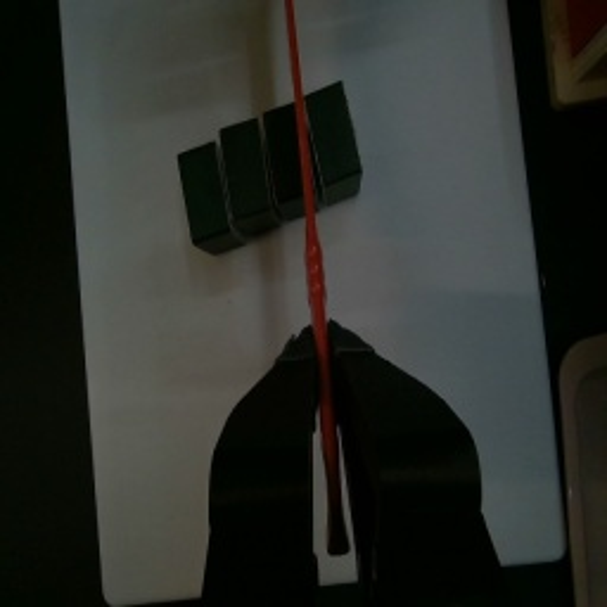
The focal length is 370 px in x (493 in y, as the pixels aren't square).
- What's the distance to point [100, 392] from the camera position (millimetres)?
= 211
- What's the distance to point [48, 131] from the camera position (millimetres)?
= 216
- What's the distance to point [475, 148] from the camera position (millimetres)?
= 197
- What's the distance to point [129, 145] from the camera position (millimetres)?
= 212
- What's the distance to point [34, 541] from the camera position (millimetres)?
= 213
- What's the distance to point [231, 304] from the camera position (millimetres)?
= 206
